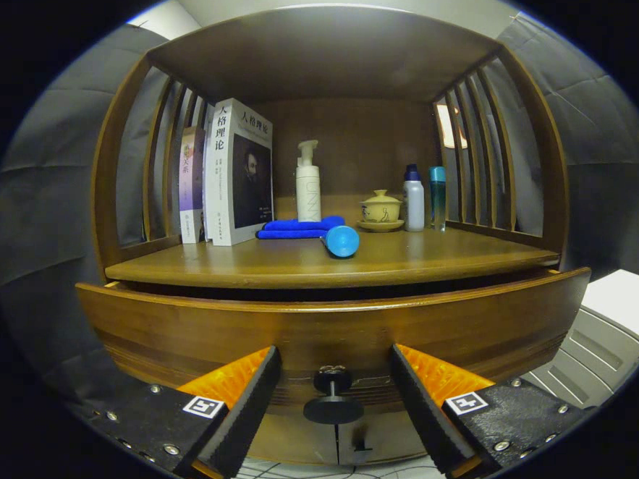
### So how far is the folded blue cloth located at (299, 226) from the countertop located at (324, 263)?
approx 7.0 in

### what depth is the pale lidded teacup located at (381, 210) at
I'd estimate 15.5 in.

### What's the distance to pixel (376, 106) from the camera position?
Roughly 18.6 in.

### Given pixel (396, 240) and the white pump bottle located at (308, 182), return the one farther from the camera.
The white pump bottle located at (308, 182), by depth.

